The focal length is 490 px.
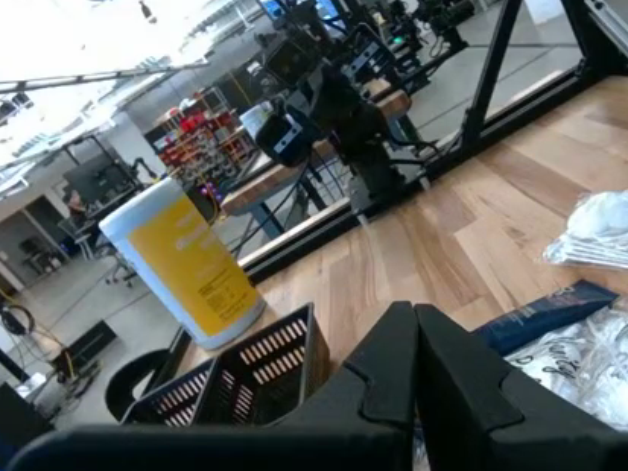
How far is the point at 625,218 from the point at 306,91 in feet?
1.259

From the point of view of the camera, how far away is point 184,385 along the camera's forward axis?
20.11 inches

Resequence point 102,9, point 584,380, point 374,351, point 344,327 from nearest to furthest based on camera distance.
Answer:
point 374,351 < point 584,380 < point 344,327 < point 102,9

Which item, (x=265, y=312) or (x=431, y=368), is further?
(x=265, y=312)

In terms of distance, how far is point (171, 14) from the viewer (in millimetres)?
4527

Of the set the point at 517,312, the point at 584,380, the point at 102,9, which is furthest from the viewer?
the point at 102,9

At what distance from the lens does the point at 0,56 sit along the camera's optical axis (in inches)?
178.67

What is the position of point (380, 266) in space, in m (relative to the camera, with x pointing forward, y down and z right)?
(0.587, 0.038, 0.082)

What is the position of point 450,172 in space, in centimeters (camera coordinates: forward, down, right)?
(71.2, -9.3, 20.3)

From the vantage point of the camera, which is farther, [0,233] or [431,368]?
[0,233]

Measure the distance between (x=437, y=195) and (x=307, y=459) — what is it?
0.662m

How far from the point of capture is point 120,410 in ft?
2.163

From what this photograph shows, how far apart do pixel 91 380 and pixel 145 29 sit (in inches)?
117.83

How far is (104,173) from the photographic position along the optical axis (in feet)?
16.615

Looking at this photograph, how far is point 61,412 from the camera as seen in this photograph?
142.08 inches

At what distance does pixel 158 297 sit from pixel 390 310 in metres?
0.597

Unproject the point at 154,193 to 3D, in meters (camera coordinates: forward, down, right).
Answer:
(0.626, -0.050, -0.192)

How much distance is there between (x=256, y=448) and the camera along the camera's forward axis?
35 millimetres

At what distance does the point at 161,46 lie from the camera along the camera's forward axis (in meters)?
4.603

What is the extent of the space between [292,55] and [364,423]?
22.44 inches

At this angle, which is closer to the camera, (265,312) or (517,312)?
(517,312)

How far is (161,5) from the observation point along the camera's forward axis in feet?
14.773

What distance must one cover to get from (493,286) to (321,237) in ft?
1.274
